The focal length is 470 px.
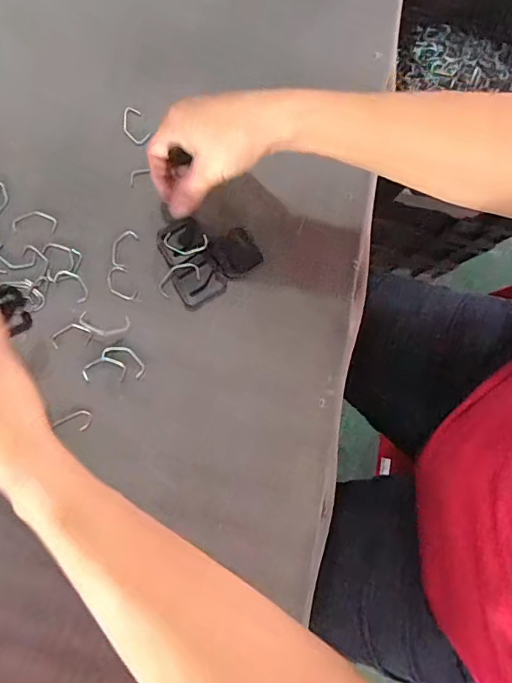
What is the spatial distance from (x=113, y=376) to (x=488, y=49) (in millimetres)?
648

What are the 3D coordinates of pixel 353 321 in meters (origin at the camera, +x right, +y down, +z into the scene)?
(0.080, -0.018, 0.396)

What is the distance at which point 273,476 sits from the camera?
0.370 m

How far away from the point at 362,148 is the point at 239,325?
0.163 m

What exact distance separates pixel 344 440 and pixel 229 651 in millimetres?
781

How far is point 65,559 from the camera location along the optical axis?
24.6 cm

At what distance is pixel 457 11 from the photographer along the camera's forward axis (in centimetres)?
60.7

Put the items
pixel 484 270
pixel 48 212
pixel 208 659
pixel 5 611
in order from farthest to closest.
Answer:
pixel 484 270
pixel 48 212
pixel 5 611
pixel 208 659

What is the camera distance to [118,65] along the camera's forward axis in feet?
1.382

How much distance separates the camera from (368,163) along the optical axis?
0.315 metres

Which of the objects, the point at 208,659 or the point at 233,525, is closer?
the point at 208,659

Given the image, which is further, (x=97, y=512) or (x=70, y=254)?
(x=70, y=254)

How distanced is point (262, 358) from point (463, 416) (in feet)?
0.579

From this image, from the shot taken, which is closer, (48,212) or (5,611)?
(5,611)

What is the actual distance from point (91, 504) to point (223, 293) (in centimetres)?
19.1

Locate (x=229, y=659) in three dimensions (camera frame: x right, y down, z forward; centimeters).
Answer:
(-1.3, 14.5, 23.5)

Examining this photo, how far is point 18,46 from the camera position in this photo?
16.52 inches

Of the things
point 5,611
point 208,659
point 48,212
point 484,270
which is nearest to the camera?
point 208,659

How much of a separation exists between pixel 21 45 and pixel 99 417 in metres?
0.358

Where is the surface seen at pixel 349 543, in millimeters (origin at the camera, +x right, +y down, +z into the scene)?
(87, 187, 472)

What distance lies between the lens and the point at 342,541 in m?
0.471

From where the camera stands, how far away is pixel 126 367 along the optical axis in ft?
1.217

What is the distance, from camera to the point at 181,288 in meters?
0.383
